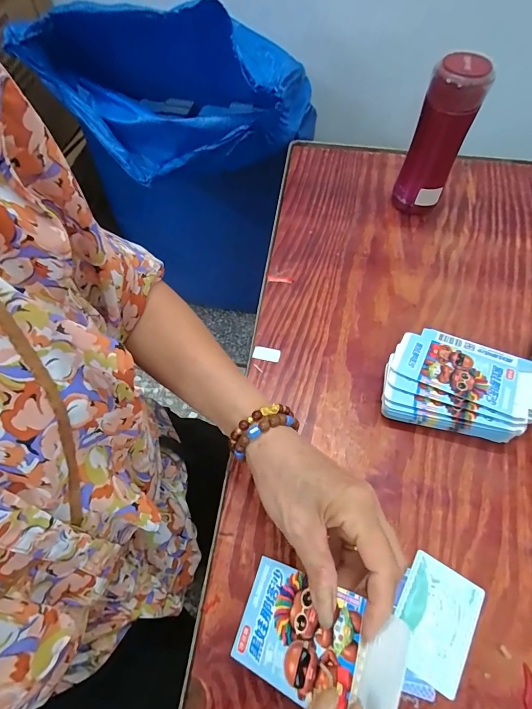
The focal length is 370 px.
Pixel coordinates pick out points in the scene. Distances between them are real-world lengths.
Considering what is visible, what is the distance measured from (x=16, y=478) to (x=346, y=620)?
0.208 meters

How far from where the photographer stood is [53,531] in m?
0.217

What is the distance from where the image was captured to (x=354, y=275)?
51.6 cm

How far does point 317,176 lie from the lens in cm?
63.5

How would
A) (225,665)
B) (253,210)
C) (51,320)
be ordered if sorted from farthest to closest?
(253,210) → (225,665) → (51,320)

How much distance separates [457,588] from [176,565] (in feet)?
0.858

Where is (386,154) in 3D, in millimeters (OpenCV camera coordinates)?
(213, -352, 651)

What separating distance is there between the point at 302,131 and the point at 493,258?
18.03 inches

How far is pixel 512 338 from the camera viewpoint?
0.468m

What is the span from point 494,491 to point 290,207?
19.03 inches

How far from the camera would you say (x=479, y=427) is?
0.370 meters

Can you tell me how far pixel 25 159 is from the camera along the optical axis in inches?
7.66

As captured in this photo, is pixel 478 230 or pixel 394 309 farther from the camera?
pixel 478 230

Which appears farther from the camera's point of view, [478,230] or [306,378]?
[478,230]

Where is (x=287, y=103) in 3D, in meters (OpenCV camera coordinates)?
(0.037, -0.430, 0.633)

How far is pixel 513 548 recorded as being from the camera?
34.5 cm

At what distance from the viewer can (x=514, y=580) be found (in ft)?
1.086

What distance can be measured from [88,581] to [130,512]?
0.060m

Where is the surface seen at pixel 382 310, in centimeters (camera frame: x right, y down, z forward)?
(15.3, -5.8, 48.3)

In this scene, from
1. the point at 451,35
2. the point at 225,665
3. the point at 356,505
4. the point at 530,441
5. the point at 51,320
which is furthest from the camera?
the point at 451,35

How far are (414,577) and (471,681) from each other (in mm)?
78

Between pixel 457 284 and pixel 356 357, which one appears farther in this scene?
pixel 457 284

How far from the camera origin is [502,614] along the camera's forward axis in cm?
31.8
